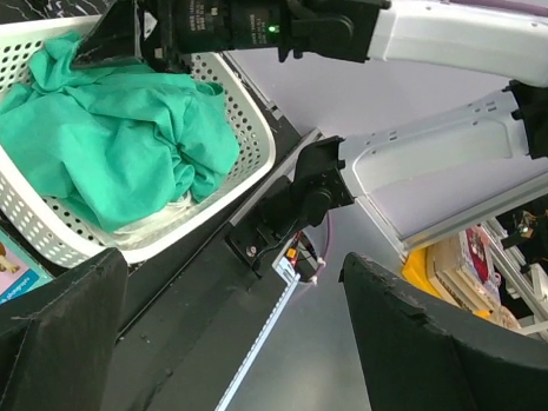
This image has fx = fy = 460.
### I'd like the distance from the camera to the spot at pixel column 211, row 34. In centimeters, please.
43.5

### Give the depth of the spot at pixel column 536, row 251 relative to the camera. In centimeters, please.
135.2

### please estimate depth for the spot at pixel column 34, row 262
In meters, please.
0.389

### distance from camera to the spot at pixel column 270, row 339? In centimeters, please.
55.6

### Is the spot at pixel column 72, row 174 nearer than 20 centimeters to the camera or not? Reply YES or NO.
NO

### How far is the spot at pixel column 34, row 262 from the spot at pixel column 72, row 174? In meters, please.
0.084

